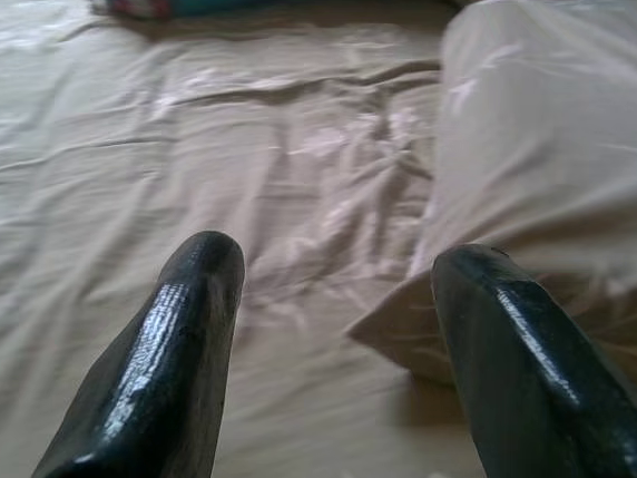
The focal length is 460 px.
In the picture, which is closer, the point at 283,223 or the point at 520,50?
the point at 283,223

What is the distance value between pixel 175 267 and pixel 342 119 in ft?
1.796

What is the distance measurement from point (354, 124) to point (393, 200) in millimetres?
160

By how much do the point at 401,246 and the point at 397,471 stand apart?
0.670 ft

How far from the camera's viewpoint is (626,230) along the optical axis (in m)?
0.306

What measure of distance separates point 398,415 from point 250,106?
445mm

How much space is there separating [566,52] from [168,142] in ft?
1.588

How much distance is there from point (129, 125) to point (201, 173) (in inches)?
5.38

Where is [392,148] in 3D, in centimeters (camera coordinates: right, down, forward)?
(9.1, -11.3, 56.0)

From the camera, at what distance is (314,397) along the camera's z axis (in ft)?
1.081

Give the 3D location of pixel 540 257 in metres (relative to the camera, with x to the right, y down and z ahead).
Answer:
(0.146, 0.012, 0.297)

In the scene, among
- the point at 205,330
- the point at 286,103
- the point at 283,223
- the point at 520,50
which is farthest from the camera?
the point at 286,103

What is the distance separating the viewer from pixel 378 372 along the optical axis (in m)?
0.346

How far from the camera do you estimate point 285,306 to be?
382 mm

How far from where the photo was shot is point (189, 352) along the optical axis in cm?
6.1

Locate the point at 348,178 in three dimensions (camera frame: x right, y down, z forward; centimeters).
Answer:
(3.2, -6.8, 50.8)

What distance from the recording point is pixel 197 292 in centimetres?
7.1

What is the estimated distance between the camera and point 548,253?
29.7cm

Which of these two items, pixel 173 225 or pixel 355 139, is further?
pixel 355 139

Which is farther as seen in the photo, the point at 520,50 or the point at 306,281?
the point at 520,50

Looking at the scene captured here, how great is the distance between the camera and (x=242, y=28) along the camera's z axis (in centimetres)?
78.7

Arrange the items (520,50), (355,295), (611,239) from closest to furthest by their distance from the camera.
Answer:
(611,239) < (355,295) < (520,50)

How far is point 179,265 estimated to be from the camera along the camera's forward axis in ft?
0.265
